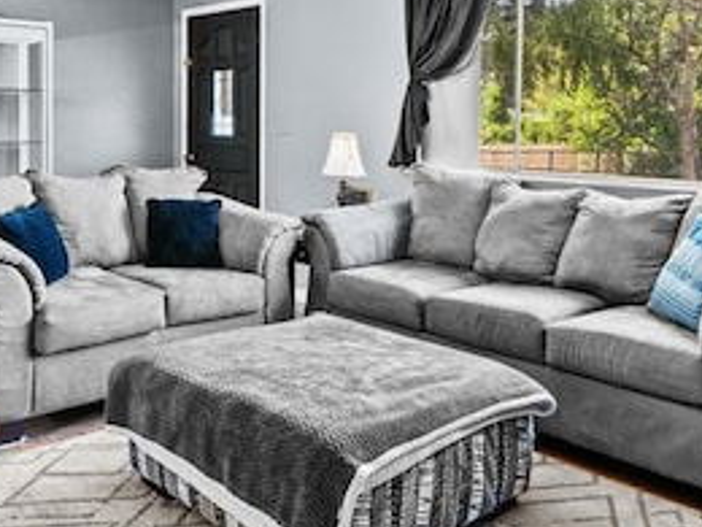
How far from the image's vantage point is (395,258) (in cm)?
457

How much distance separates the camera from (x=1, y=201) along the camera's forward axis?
12.8 feet

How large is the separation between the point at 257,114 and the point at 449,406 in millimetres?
3970

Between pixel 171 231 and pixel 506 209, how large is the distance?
1.62 m

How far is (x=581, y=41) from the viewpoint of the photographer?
446 cm

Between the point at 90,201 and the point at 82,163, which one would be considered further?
the point at 82,163

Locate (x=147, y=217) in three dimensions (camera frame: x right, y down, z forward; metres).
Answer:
(-1.05, -0.24, 4.37)

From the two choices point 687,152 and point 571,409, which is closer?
point 571,409

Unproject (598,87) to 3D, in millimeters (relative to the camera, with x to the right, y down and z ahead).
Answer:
(1226, -894, 4426)

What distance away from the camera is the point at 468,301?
12.1 ft

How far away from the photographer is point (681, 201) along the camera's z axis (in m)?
3.76

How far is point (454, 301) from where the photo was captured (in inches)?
147

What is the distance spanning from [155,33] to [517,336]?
444 centimetres

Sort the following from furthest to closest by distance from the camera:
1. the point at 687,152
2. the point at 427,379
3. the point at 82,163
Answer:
1. the point at 82,163
2. the point at 687,152
3. the point at 427,379

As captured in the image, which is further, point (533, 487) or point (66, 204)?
point (66, 204)

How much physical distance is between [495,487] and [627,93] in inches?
90.7

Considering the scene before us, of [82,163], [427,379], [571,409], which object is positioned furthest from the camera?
[82,163]

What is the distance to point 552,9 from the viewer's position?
4543 millimetres

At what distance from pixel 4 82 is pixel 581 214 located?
4.15 m

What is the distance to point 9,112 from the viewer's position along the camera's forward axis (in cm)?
591

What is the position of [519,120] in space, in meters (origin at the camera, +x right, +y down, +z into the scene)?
(0.90, -0.79, 4.75)

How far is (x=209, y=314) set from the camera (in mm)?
4019

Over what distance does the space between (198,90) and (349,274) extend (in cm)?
309
